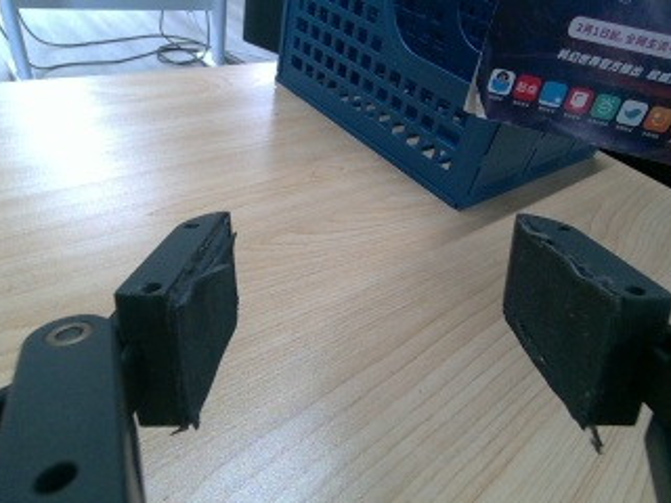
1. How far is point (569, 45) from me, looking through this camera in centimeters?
About 24 cm
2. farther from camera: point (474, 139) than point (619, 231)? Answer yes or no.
No
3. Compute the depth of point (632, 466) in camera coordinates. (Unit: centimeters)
About 21 cm
